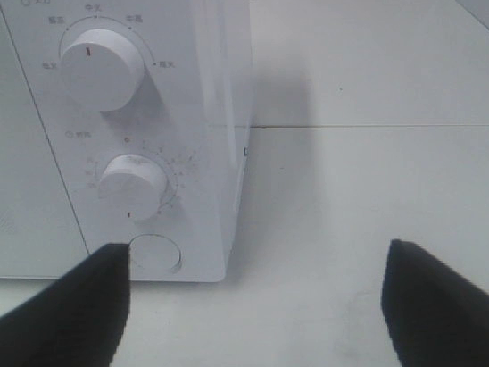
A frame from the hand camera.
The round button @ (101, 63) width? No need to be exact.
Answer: 4 cm
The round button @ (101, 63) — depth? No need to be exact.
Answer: 21 cm
